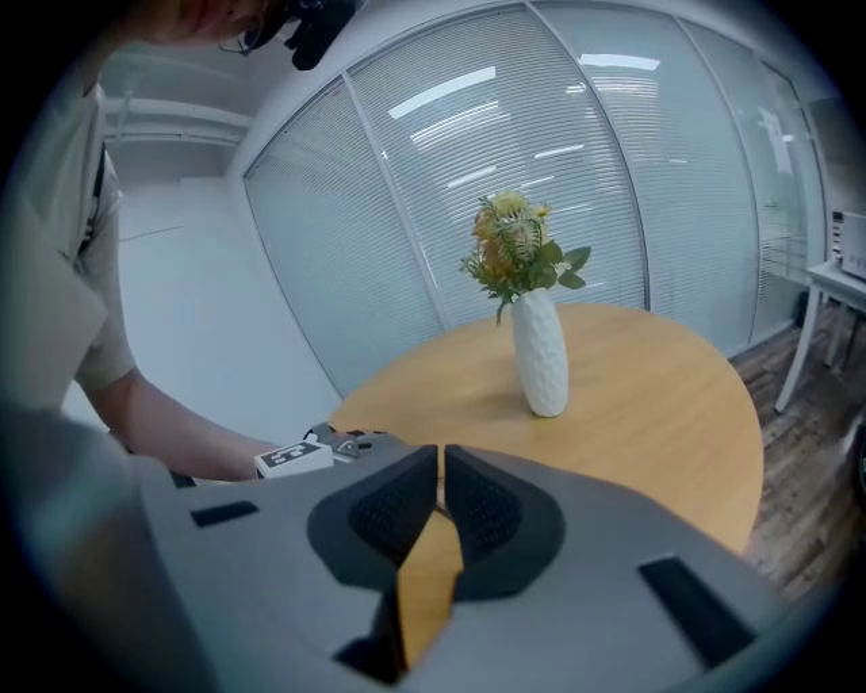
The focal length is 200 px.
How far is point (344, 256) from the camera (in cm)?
105.3
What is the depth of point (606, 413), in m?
0.26
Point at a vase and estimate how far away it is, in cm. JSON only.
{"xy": [541, 355], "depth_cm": 25.7}
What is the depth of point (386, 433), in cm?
24.2
